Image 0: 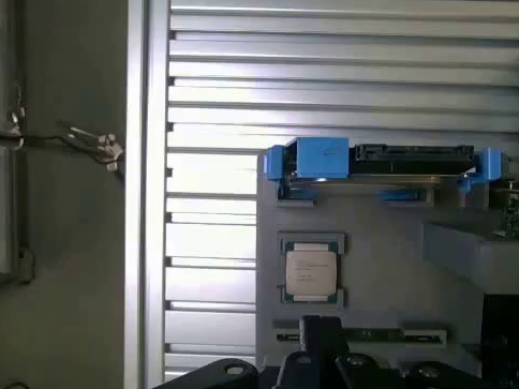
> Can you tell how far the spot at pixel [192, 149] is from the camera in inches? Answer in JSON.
{"estimate_in": 14.9}
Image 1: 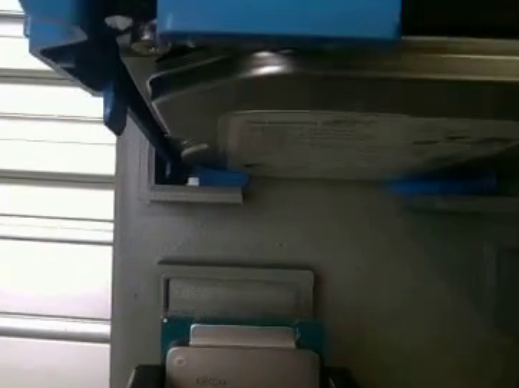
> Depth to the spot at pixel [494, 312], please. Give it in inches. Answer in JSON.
{"estimate_in": 8.6}
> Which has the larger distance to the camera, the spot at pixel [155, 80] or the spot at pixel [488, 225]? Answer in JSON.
{"estimate": "spot at pixel [488, 225]"}
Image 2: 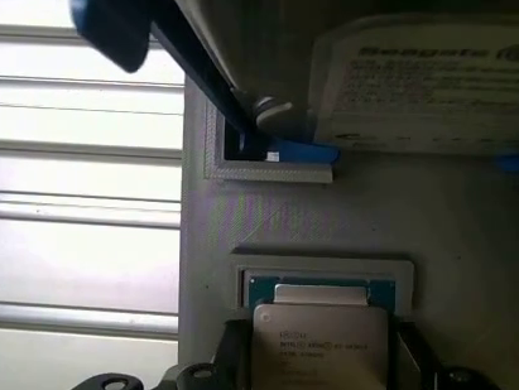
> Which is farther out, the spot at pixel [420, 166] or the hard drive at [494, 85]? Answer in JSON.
{"estimate": "spot at pixel [420, 166]"}
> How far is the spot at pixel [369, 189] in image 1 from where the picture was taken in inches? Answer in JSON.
{"estimate_in": 8.5}
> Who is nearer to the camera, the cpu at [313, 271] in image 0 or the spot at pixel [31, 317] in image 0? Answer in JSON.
{"estimate": "cpu at [313, 271] in image 0"}
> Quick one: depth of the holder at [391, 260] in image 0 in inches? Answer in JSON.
{"estimate_in": 14.0}
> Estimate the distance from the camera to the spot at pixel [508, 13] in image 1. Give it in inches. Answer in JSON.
{"estimate_in": 2.7}
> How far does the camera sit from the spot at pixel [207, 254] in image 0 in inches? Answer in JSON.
{"estimate_in": 14.8}
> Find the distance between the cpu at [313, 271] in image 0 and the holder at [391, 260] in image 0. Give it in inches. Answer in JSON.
{"estimate_in": 2.7}
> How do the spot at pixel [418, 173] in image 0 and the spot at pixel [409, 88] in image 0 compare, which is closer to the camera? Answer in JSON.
{"estimate": "spot at pixel [418, 173] in image 0"}
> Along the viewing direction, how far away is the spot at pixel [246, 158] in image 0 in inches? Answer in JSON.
{"estimate_in": 14.7}
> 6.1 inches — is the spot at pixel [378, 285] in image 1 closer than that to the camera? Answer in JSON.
{"estimate": false}
